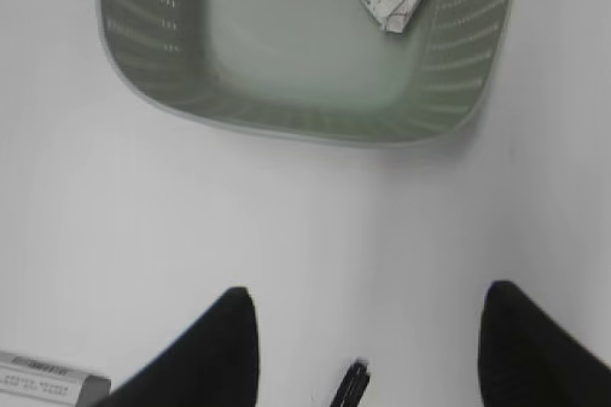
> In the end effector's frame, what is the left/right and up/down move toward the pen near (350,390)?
Left: 10 millimetres, down: 149 millimetres
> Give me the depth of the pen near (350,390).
320 millimetres
